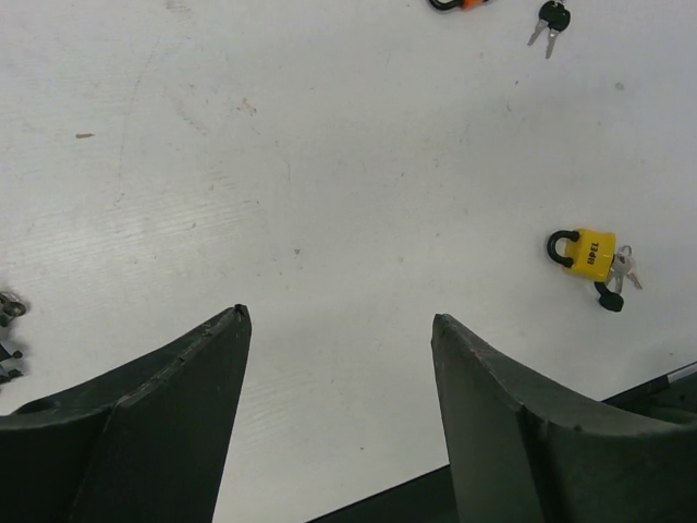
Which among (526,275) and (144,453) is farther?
(526,275)

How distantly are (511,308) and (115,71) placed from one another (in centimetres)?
40.1

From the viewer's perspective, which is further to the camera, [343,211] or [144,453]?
[343,211]

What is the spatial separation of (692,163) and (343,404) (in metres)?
0.48

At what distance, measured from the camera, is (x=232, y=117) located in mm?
393

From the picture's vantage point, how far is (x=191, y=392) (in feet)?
0.33

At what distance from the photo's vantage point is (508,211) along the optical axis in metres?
0.46

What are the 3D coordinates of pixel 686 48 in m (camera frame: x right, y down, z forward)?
(0.393, -0.248, 0.540)

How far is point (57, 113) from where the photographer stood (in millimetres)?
357

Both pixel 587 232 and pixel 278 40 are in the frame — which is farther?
pixel 587 232

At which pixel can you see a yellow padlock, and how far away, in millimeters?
(588, 251), 453 millimeters

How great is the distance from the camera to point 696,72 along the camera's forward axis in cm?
54.2

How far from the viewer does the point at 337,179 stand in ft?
1.36

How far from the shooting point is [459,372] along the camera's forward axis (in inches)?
4.25

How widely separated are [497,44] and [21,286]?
469 mm

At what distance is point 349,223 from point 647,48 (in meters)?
0.41

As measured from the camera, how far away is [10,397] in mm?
338

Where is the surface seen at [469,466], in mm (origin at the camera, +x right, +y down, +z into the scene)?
(26, 43, 98)
